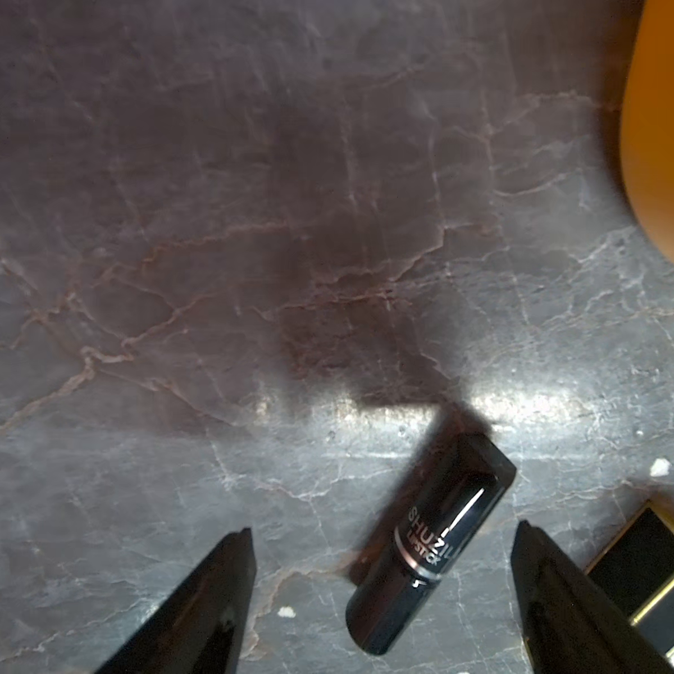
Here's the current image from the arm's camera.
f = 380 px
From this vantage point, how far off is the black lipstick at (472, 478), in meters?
0.106
